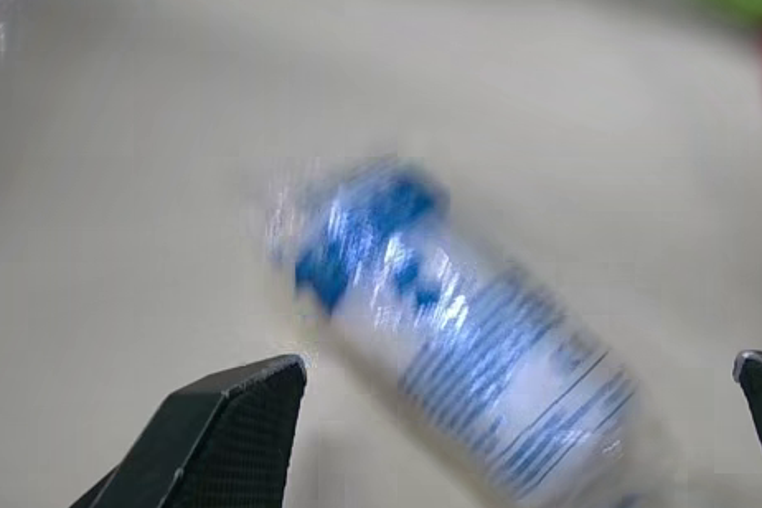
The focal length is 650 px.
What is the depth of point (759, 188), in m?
0.166
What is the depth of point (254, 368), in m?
0.092
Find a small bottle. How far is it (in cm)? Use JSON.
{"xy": [474, 342], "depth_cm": 11.4}
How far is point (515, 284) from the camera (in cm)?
12.2
